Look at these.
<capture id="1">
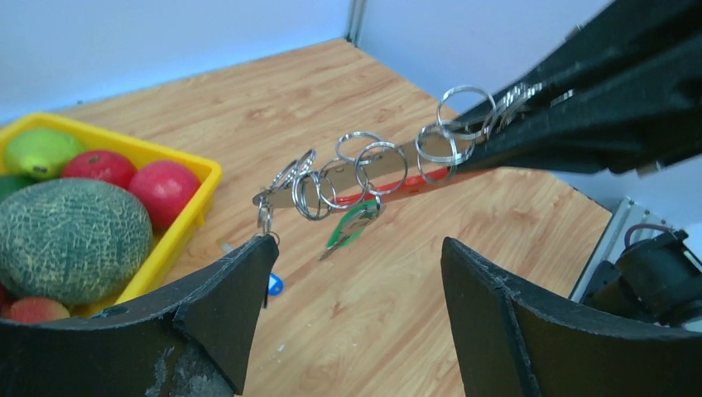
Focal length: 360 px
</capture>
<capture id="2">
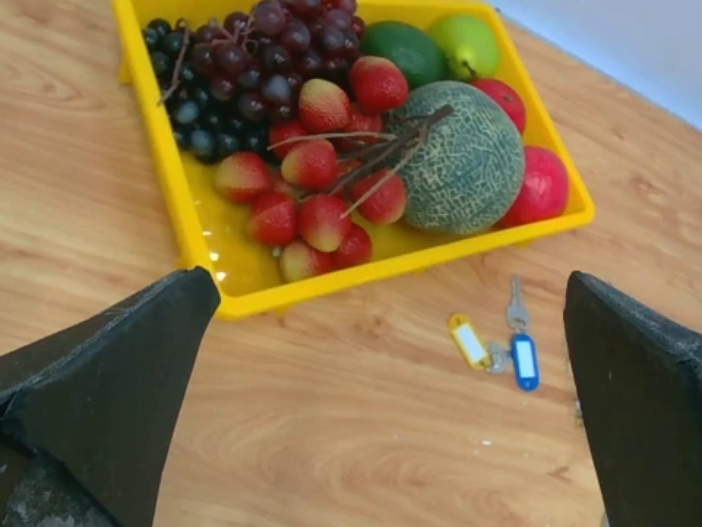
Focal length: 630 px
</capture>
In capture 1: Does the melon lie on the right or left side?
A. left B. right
A. left
